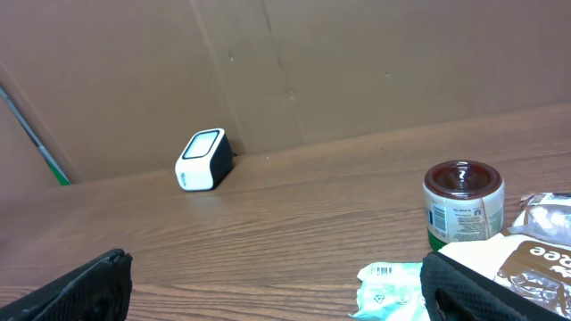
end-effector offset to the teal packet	Right: 89 mm, down: 133 mm, forward: 103 mm
